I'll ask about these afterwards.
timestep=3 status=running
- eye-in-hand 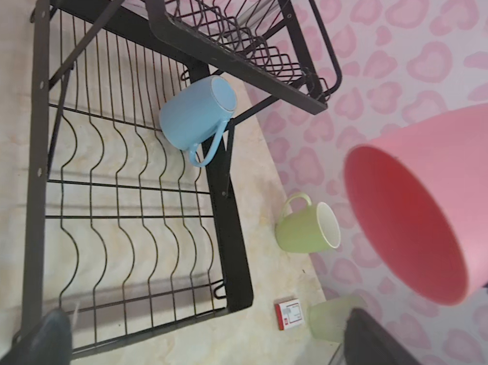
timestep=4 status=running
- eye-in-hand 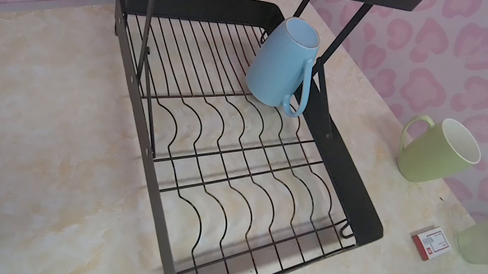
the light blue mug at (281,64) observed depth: 417 mm.
